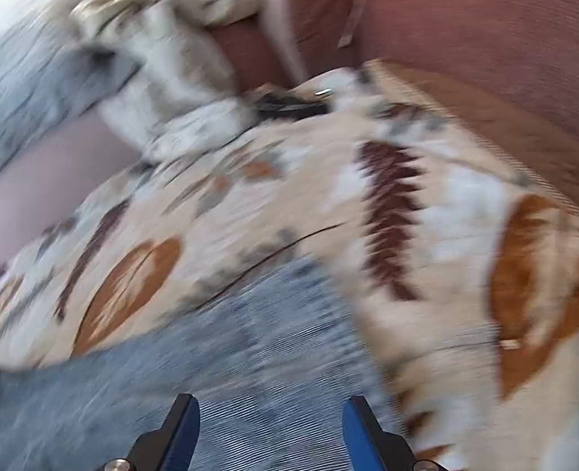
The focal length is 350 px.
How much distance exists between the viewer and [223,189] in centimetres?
40.6

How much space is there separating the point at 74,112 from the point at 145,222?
0.310 m

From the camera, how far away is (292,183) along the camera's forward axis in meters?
0.366

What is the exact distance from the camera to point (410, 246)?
25.1 cm

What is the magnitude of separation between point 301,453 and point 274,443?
0.018 metres

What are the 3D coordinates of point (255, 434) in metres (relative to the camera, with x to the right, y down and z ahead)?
(-0.018, 0.107, 0.165)

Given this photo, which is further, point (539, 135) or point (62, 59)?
point (62, 59)

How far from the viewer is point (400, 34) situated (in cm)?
46.5

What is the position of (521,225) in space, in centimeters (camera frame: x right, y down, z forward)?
(16.8, -1.7, 21.1)

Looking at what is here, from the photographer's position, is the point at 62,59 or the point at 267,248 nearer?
the point at 267,248

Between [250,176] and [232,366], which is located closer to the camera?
[232,366]

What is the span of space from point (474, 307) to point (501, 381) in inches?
2.04

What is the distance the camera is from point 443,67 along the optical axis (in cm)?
40.7

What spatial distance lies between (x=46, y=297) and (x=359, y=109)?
0.497m

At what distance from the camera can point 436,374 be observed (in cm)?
16.0

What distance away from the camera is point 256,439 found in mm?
163

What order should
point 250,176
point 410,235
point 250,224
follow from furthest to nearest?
point 250,176 > point 250,224 > point 410,235

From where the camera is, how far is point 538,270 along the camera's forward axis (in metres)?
0.180

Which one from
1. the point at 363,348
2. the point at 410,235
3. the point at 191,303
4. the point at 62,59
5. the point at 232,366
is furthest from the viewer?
the point at 62,59

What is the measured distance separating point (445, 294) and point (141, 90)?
0.554 m

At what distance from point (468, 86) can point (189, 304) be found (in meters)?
0.402

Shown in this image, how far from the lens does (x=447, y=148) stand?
0.306 metres

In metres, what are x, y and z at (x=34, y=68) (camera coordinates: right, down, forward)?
(-0.440, -0.338, 0.449)
